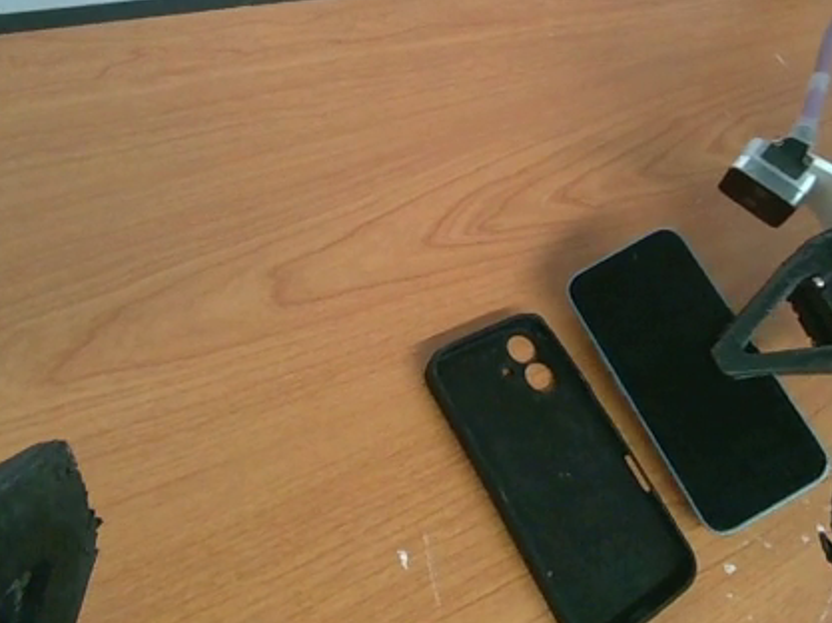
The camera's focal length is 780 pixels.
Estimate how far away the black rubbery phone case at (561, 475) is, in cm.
35.8
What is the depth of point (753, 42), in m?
0.656
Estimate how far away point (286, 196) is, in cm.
42.7
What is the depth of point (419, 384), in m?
0.387
